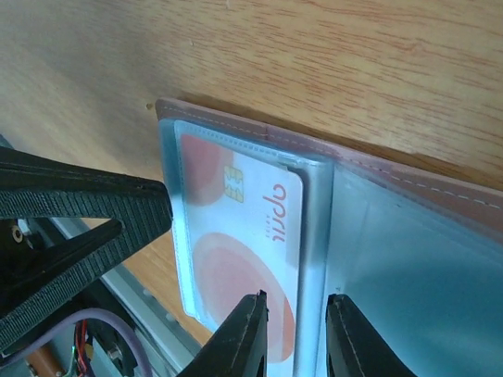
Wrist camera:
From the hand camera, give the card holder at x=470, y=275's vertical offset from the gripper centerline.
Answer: Up by 1.8 cm.
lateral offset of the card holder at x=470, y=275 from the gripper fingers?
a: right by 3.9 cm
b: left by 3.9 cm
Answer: a
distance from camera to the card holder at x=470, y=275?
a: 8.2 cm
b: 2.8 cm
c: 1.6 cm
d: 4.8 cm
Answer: a
